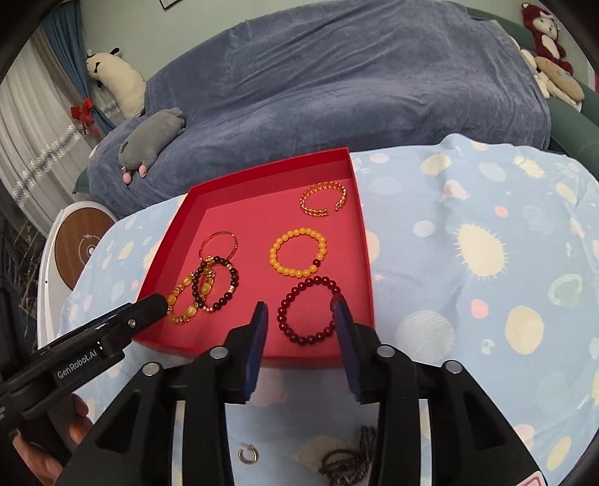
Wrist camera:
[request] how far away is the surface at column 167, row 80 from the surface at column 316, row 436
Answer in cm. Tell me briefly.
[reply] Roughly 173.6 cm in a straight line.
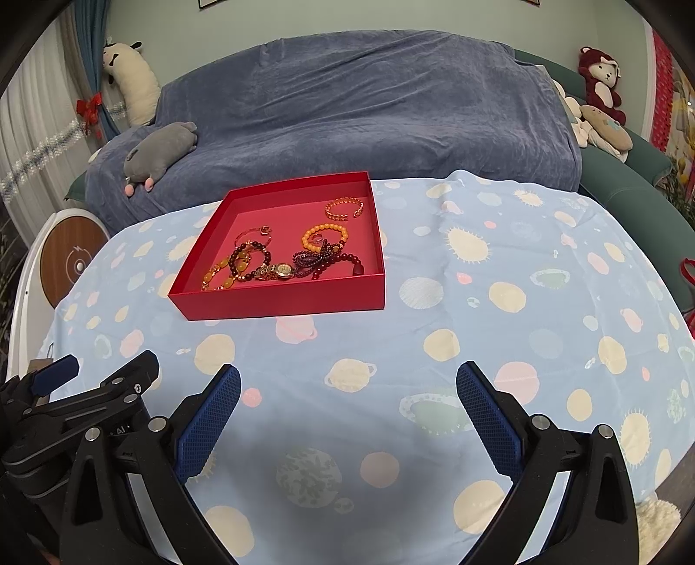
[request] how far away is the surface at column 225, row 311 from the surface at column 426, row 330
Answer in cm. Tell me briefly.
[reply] Roughly 21.4 cm in a straight line.
